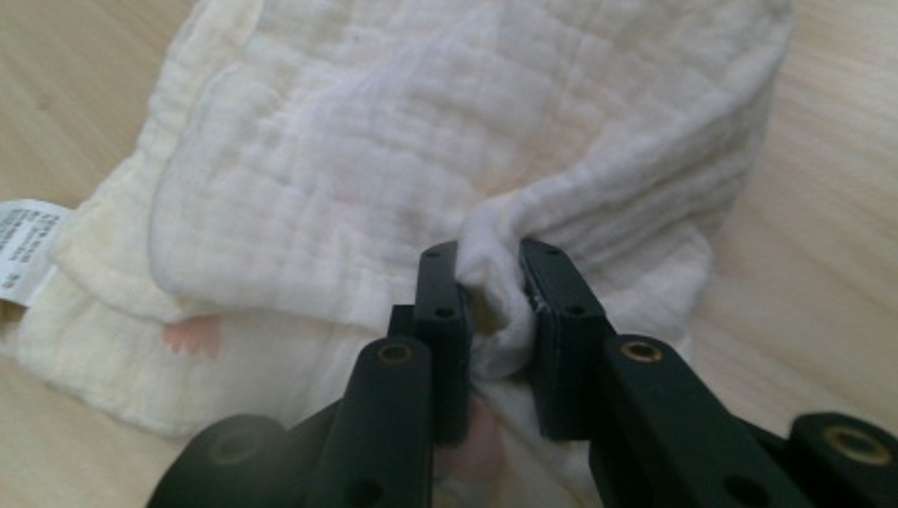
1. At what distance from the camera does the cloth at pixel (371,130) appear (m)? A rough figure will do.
0.11 meters
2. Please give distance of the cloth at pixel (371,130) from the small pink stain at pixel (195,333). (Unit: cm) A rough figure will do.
6 centimeters
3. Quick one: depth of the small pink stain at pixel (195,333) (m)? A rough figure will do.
0.10 meters
